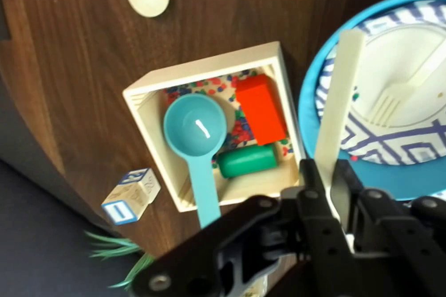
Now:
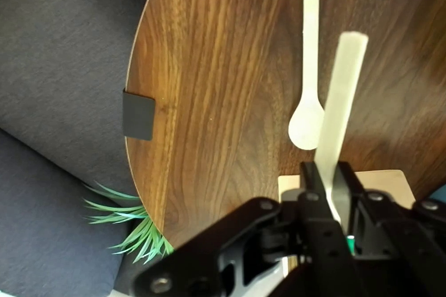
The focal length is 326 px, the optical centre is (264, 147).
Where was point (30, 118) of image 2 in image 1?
[46, 160]
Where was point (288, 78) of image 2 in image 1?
out of view
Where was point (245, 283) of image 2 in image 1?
on the gripper
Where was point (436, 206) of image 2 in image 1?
on the gripper
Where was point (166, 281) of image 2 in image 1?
on the gripper
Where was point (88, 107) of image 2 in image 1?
hidden
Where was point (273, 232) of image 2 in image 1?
on the gripper
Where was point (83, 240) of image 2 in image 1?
[90, 282]
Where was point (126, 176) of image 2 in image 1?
hidden
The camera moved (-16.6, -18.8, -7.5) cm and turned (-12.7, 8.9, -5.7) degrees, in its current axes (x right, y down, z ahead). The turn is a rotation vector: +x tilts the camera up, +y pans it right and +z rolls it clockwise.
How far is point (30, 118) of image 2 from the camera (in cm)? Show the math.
In image 1: (46, 160)
Lens distortion: small
Corrected for the turn = (46, 160) rotated by (12.7, -8.9, 5.7) degrees = (-40, 56)
Parallax in x = -40 − 30 = -70 px
Pixels from centre = -40 − 264 = -304 px
Depth = (focal length × move right − pixels from centre × move ahead) ÷ parallax = (326 × (-16.6) − (-304) × (-7.5)) ÷ (-70) = (-5411.6 − 2280) ÷ (-70) = -7691.6 ÷ (-70) = 109.9 cm
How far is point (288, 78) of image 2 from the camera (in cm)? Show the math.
In image 1: out of view, so can't triangulate
Depth ≈ 27.5 cm
